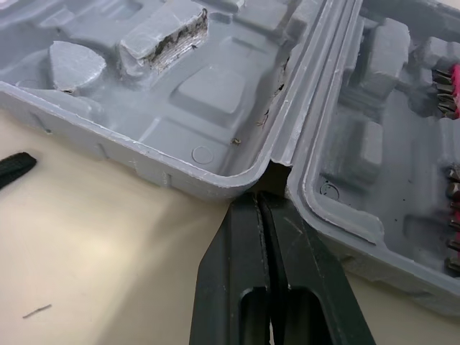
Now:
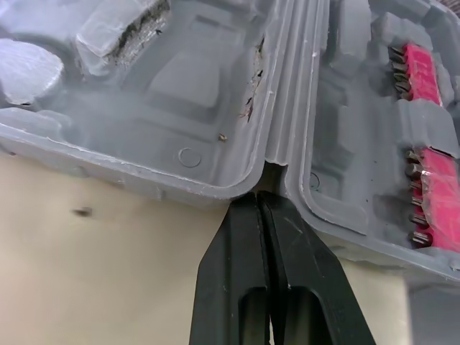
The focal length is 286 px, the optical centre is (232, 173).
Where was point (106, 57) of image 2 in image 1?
[141, 60]
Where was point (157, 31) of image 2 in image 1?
[193, 46]
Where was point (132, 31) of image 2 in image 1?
[169, 43]
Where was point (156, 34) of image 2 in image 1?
[191, 49]
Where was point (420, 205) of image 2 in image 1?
[459, 228]
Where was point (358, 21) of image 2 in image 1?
[393, 45]
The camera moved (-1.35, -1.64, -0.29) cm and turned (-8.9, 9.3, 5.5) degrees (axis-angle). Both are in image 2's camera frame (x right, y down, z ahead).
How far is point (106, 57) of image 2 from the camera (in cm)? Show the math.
Same point in image 1: (141, 60)
Lens distortion: small
Corrected for the turn = (141, 60) rotated by (8.9, -9.3, -5.5) degrees = (62, 7)
Parallax in y = 7 - 57 = -50 px
Pixels from centre = 7 - 173 = -166 px
Depth = (focal length · move down - pixels from centre · move ahead) / parallax = (286 · (-1.64) - (-166) · (-0.29)) / (-50) = (-469.04 - 48.14) / (-50) = -517.18 / (-50) = 10.3 cm
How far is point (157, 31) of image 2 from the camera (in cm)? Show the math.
Same point in image 1: (193, 46)
Lens distortion: small
Corrected for the turn = (193, 46) rotated by (8.9, -9.3, -5.5) degrees = (122, -11)
Parallax in y = -11 - 31 = -42 px
Pixels from centre = -11 - 173 = -184 px
Depth = (focal length · move down - pixels from centre · move ahead) / parallax = (286 · (-1.64) - (-184) · (-0.29)) / (-42) = (-469.04 - 53.36) / (-42) = -522.4 / (-42) = 12.4 cm
